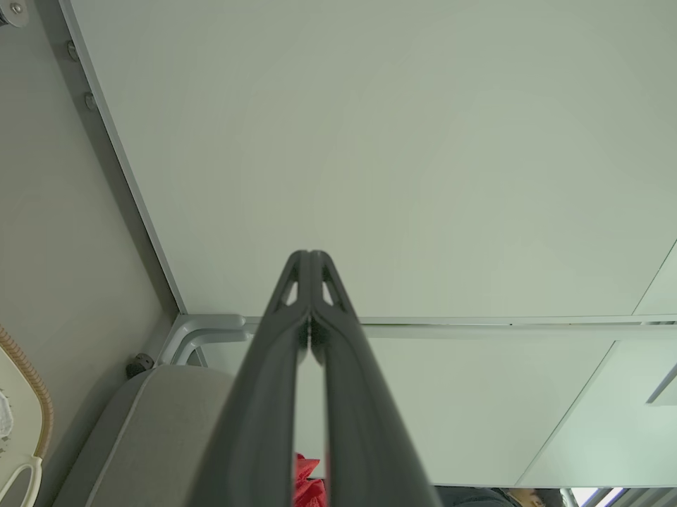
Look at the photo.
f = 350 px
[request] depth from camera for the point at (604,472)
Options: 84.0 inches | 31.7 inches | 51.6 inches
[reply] 51.6 inches
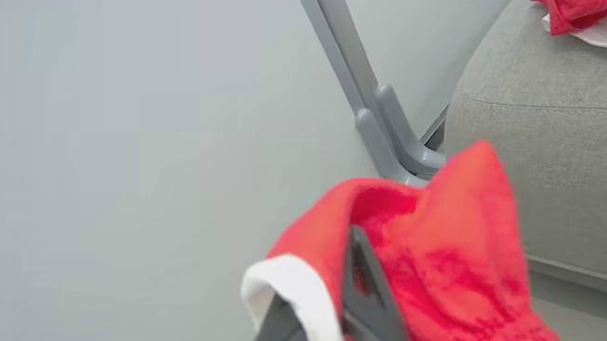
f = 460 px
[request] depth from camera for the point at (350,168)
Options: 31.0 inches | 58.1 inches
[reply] 31.0 inches
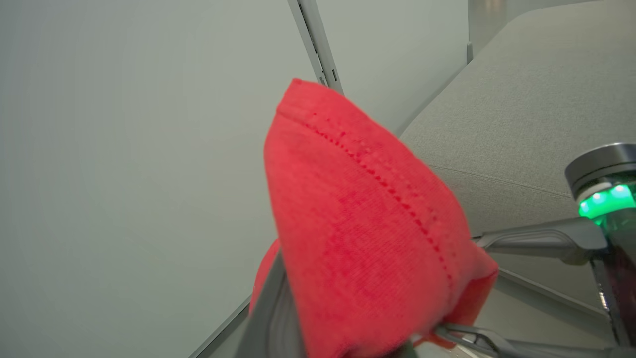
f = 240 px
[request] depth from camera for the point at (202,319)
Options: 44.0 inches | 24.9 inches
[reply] 24.9 inches
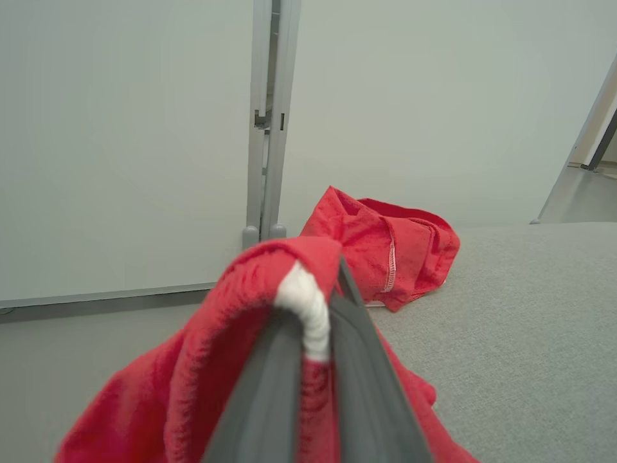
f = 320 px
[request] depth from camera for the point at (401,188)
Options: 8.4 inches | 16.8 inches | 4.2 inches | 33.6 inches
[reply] 33.6 inches
